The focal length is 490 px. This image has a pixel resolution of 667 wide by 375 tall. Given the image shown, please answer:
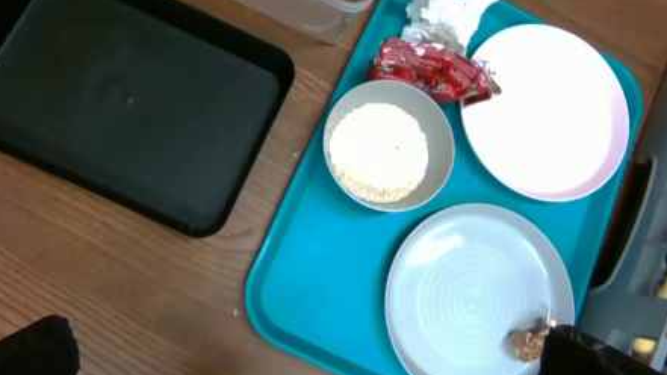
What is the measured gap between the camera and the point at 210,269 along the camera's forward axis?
44.2 cm

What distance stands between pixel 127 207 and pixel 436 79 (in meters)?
0.30

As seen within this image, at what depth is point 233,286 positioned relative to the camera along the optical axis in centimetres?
44.4

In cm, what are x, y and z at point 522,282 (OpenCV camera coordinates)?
(18.3, 9.2, 49.0)

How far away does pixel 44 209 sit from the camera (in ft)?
1.39

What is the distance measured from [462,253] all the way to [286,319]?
0.587 feet

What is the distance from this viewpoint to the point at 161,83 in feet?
1.49

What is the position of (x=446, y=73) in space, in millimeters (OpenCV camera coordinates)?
(100, -101, 435)

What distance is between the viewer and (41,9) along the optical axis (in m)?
0.44

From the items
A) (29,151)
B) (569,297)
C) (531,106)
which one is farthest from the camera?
(531,106)

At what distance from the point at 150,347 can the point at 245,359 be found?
0.08 m

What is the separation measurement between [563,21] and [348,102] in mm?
285

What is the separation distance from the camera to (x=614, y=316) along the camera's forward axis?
45.5cm

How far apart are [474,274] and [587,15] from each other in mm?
327

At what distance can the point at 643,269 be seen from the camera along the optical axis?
0.46 metres

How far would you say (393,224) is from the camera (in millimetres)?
477

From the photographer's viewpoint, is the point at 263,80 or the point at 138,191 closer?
the point at 138,191

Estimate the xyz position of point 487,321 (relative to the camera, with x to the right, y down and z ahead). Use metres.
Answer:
(0.146, 0.127, 0.478)

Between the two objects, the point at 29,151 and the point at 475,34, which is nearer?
the point at 29,151

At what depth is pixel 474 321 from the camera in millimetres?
475

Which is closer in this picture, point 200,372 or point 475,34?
point 200,372

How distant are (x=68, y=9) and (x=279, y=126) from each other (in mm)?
228

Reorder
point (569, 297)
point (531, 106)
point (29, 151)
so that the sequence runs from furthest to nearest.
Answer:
point (531, 106), point (569, 297), point (29, 151)
